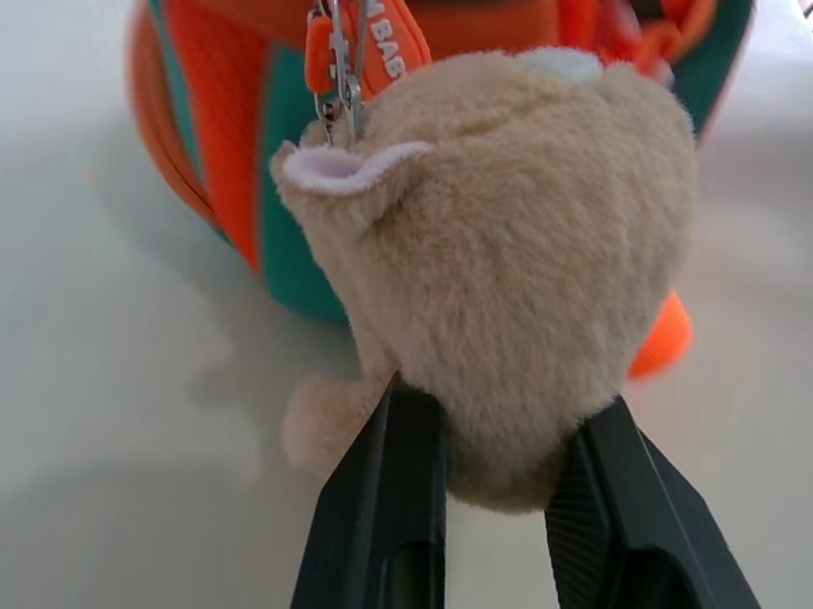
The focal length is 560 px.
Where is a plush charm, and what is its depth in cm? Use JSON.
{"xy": [507, 269], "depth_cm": 6.9}
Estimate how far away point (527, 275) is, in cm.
6.9
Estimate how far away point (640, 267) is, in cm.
7.3
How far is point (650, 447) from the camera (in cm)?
6.9
